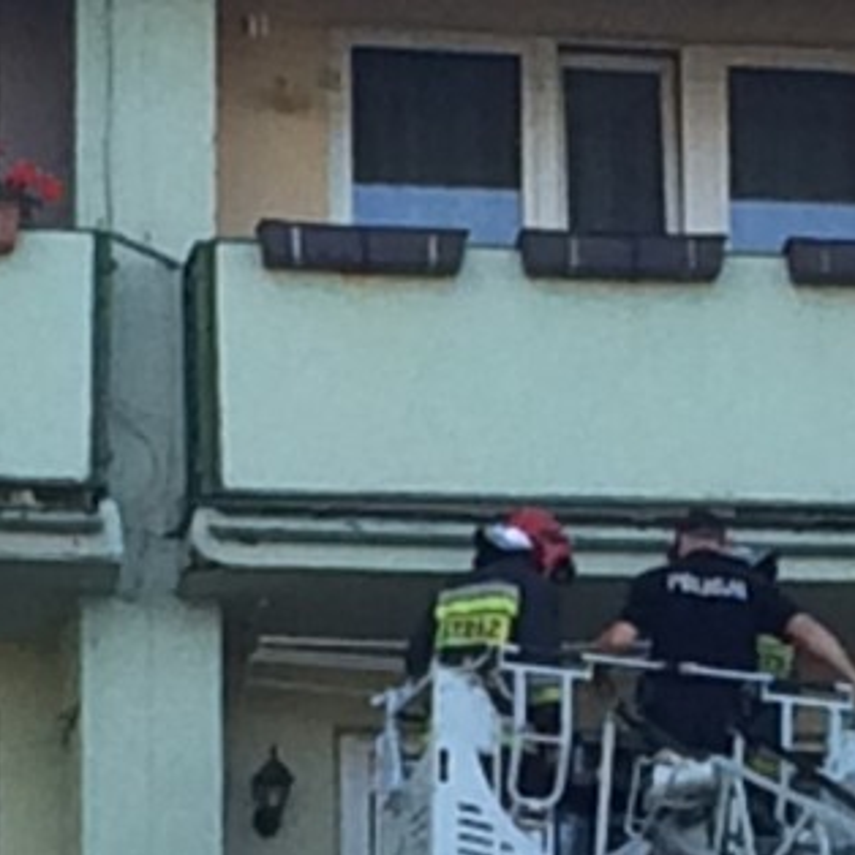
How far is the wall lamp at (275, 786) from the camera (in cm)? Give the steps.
Opposite edges: (279, 751), (259, 838)
Real size ≈ 37.0 cm
Apparent size = √((279 − 259)² + (838 − 751)²) = 89 px
Focal length ≈ 7690 px
Distance from the camera = focal length × real size ÷ apparent size = 7690 × 37.0 ÷ 89 = 3197.0 cm
